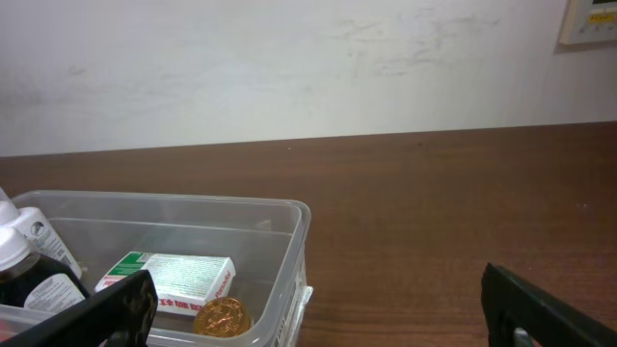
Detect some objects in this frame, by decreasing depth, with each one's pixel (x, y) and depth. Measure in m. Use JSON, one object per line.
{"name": "white plastic bottle", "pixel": [30, 222], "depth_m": 0.294}
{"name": "clear plastic bin", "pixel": [264, 239], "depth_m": 0.287}
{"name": "dark bottle", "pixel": [29, 279], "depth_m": 0.251}
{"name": "gold foil coin", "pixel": [224, 316], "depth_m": 0.228}

